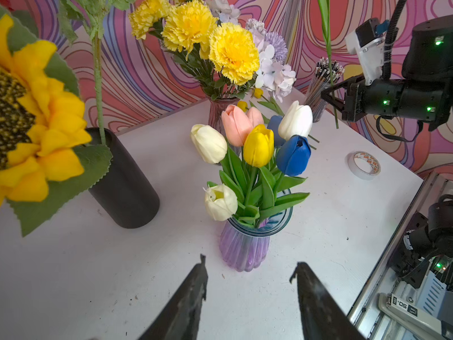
1. To slide the blue tulip at (295,152) to the nearest side edge of the photo, which way should it move, right or left?
right
2. Suppose a laser rangefinder on the camera measures both. Which reflection returns sooner, the blue tulip at (295,152) or the ribbed purple vase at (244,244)?
the blue tulip
